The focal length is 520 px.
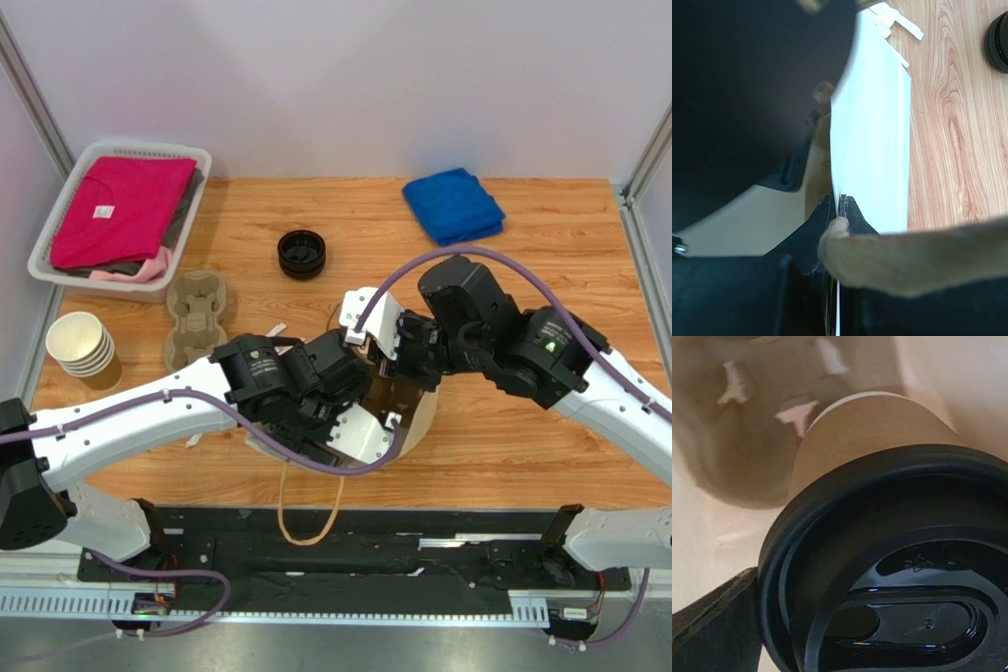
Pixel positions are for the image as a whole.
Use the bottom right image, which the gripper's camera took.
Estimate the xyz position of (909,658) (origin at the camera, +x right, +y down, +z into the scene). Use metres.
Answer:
(0.019, 0.041, 0.136)

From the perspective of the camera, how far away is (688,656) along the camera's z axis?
0.318ft

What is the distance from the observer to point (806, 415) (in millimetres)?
230

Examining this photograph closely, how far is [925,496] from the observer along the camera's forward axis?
119 mm

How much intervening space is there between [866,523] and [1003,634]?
0.164 feet

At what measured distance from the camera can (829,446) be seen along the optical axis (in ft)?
0.505

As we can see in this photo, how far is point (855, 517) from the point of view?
12.1cm

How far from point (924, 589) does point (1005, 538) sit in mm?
23

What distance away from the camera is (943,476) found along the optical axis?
12.2cm

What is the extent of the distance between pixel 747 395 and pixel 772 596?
0.121 m

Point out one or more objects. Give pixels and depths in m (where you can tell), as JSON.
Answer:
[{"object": "takeout coffee", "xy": [913, 585], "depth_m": 0.123}, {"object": "pulp carrier", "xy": [755, 368]}]

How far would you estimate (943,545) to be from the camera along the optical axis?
0.119m

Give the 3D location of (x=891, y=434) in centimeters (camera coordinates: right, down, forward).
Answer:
(1.4, -1.9, 14.2)

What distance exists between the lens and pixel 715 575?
0.851 feet

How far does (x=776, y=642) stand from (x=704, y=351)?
0.137 meters
